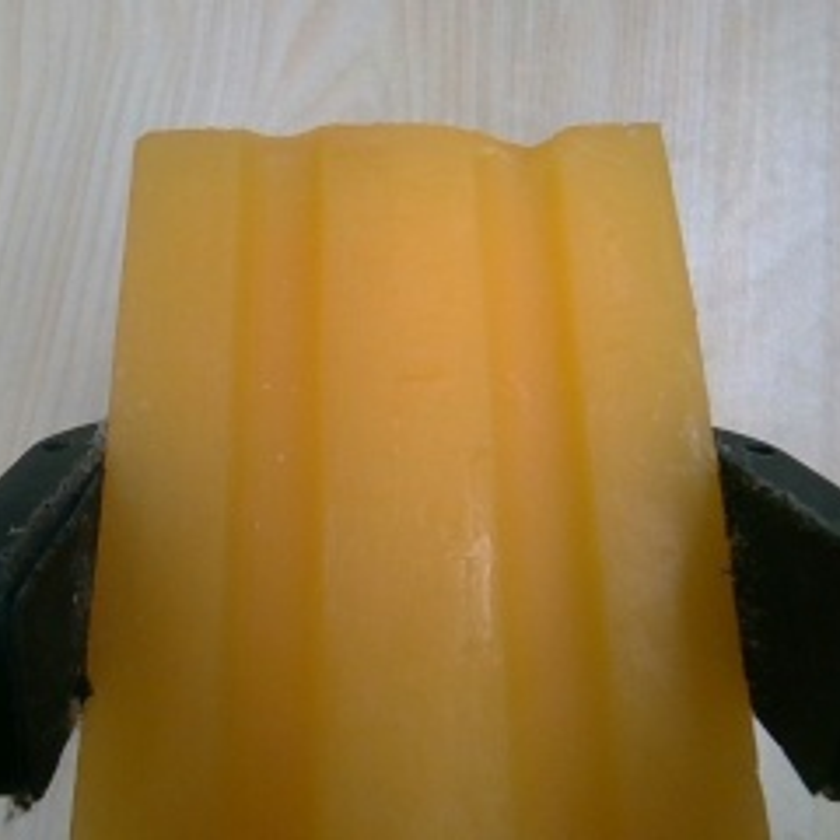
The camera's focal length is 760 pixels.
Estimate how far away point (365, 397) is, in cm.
8.1
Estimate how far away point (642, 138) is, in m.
0.089
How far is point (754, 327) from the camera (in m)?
0.199
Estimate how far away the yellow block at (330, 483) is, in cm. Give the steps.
Actual size ≈ 6.4 cm
Endpoints: (110, 483), (715, 483)
Apparent size = 715 - 110 = 605 px
Distance from the camera = focal length × actual size / apparent size = 760 × 6.4 / 605 = 8.0 cm
